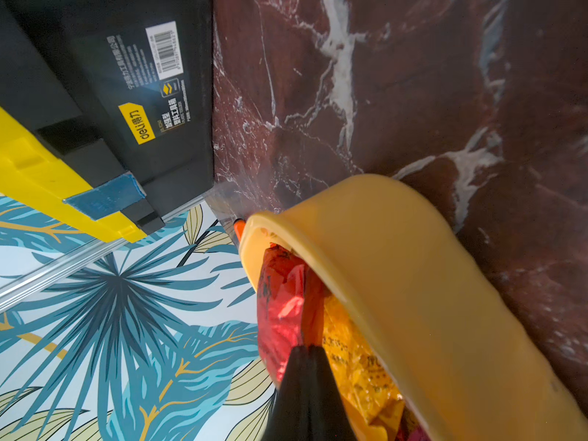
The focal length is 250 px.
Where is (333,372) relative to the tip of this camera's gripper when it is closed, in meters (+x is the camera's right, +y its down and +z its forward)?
(0.015, 0.022, 0.030)

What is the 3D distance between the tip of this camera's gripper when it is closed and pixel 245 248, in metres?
0.079

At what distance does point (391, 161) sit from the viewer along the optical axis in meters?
0.116

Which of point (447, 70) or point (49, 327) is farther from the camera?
point (49, 327)

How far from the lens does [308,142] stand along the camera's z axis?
0.536ft

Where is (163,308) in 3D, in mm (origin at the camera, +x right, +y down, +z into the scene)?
(-314, 197, 617)

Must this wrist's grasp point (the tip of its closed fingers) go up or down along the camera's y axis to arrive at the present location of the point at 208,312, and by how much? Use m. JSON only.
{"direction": "down", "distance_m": 0.164}

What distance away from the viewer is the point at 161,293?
2.064 feet

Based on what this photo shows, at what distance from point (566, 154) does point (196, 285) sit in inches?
27.14

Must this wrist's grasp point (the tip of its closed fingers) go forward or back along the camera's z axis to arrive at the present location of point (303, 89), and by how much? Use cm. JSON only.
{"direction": "forward", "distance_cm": 4.7}

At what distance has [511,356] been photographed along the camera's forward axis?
8.7cm

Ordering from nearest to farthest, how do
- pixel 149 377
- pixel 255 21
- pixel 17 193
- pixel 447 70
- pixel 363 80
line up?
pixel 447 70 → pixel 363 80 → pixel 255 21 → pixel 17 193 → pixel 149 377

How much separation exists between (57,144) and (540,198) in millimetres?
260

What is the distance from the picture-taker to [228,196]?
422 millimetres

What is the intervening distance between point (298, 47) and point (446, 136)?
0.284ft

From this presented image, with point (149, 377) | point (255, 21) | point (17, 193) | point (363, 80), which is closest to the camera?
point (363, 80)

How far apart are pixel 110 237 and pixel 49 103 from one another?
0.882 ft

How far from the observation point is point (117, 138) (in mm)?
213

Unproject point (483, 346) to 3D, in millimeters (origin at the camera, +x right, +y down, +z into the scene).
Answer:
(65, 40, 83)

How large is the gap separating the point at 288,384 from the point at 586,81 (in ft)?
0.353

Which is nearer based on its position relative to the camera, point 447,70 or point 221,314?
point 447,70

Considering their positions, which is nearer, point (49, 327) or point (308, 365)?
point (308, 365)

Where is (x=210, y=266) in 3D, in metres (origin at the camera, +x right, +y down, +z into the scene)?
(-0.221, 0.114, 0.673)

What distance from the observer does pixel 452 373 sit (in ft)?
0.241

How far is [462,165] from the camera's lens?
0.091 meters

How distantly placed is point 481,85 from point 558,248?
0.057 metres

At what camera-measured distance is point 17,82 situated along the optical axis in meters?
0.128
